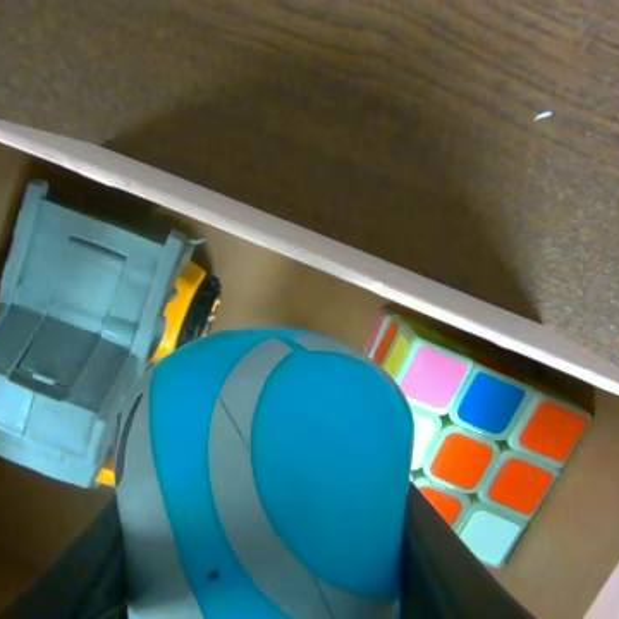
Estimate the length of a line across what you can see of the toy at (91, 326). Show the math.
True size ≈ 7.7 cm
Opposite edges: (38, 470), (127, 230)
Size in the image = √((127 − 38)² + (470 − 230)²) = 256 px
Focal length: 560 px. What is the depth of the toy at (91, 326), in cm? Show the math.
Depth = focal length × true size / size in the image = 560 × 7.7 / 256 = 16.8 cm
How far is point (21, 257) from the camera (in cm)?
15.7
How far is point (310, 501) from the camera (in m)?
0.076
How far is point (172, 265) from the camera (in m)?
0.155
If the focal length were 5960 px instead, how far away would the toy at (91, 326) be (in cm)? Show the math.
Depth = focal length × true size / size in the image = 5960 × 7.7 / 256 = 179.3 cm
